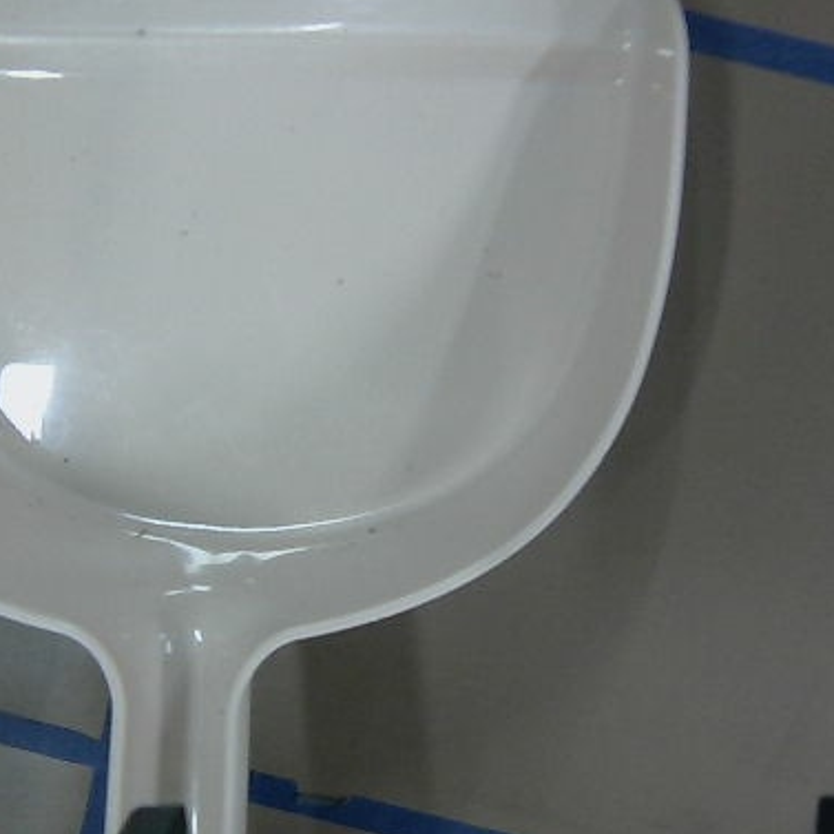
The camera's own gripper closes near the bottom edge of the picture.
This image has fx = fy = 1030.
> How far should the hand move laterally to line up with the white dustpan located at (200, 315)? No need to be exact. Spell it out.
Left: seventy-five millimetres.
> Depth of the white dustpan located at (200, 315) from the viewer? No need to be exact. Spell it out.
Two hundred eighty-seven millimetres.
